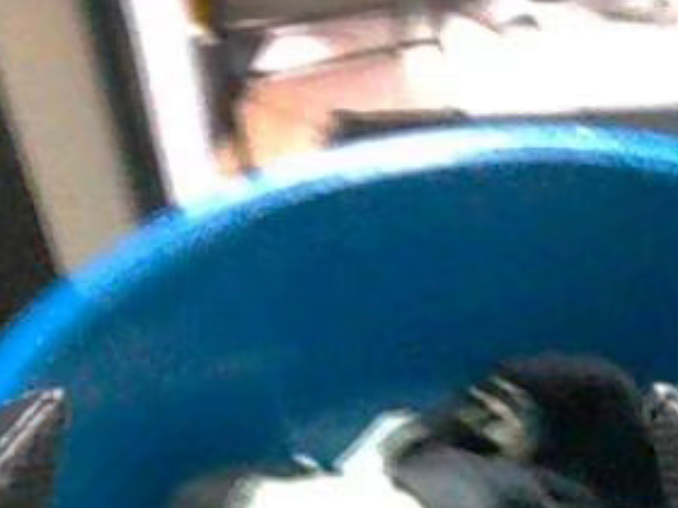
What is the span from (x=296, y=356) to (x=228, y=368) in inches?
1.09

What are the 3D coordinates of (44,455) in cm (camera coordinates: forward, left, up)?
(9.9, 3.1, -2.1)

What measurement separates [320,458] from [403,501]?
0.314 feet

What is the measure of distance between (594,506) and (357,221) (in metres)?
0.123

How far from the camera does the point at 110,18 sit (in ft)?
3.458

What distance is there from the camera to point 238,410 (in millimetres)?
366

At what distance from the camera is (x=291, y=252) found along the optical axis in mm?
352

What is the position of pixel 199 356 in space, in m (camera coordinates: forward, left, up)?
(0.349, 0.050, -0.037)

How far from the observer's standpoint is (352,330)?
373 mm

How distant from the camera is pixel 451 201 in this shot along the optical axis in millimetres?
349

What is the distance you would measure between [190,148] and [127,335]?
943 millimetres

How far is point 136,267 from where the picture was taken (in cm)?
32.5

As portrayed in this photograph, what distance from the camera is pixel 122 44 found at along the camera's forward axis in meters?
1.072

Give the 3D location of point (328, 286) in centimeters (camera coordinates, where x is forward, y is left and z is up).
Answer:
(36.2, 0.5, -1.2)

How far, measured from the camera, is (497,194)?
1.131 ft

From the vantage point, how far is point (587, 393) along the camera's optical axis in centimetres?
32.3
